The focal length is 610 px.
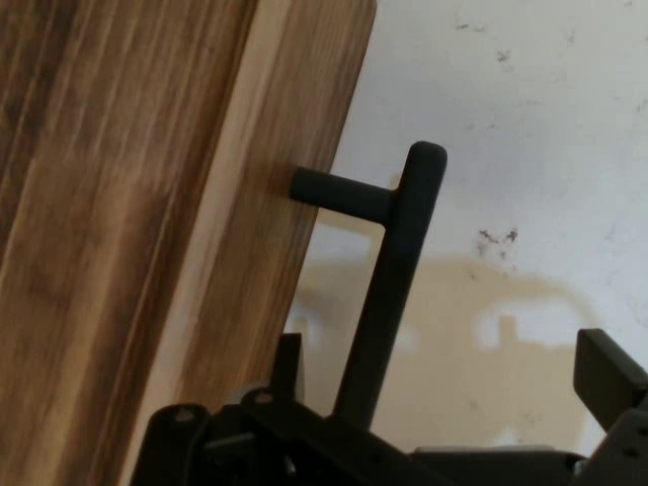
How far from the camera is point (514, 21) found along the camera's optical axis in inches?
11.82

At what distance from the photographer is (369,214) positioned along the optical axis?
23.9 centimetres

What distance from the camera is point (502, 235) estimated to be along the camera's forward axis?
29.3 cm

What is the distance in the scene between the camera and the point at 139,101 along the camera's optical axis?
0.18 metres

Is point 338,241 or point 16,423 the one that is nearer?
point 16,423

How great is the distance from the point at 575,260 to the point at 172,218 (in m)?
0.19

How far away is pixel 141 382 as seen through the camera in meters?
0.18

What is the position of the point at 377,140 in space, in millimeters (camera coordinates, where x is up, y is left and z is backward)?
(52, -27, -312)

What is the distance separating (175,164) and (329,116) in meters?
0.12

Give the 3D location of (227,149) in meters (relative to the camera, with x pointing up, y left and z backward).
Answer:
(0.028, 0.029, -0.181)

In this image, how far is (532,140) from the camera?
294 mm

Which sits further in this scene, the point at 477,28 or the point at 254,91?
the point at 477,28

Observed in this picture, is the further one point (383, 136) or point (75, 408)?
point (383, 136)

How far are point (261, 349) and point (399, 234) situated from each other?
0.09 metres

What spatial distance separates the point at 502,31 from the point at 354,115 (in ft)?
0.27

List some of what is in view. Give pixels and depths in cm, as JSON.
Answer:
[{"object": "black bar handle", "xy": [390, 294], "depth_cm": 23.3}]

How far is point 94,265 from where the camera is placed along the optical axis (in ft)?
0.58

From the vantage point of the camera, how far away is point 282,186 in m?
0.24
